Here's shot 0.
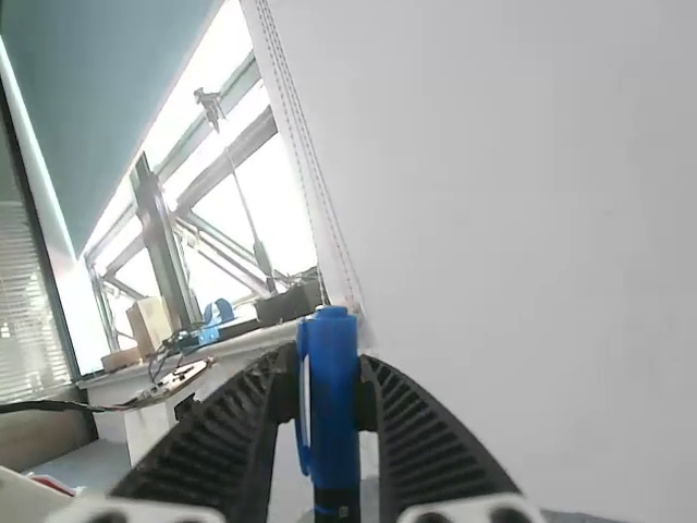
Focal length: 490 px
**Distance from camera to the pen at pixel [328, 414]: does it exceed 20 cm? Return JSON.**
{"answer": false}

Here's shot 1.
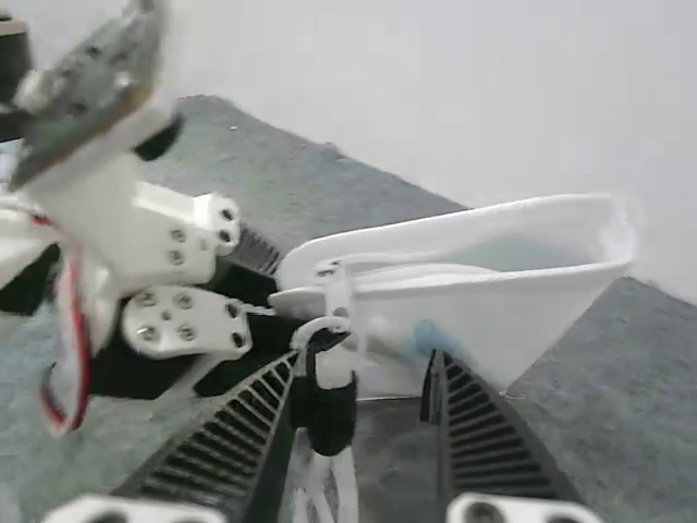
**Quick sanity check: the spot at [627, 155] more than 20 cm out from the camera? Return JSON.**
{"answer": true}

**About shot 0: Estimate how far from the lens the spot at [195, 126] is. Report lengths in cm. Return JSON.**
{"answer_cm": 110.4}

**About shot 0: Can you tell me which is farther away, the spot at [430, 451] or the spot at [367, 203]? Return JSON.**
{"answer": "spot at [367, 203]"}

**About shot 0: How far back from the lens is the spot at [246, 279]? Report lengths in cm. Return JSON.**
{"answer_cm": 111.3}

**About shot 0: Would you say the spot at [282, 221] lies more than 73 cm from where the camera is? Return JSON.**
{"answer": true}

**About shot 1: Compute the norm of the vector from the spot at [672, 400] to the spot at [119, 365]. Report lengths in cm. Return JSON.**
{"answer_cm": 37.9}

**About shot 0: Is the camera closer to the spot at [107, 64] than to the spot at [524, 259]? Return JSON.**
{"answer": false}

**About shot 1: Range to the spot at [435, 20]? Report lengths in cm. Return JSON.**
{"answer_cm": 47.5}

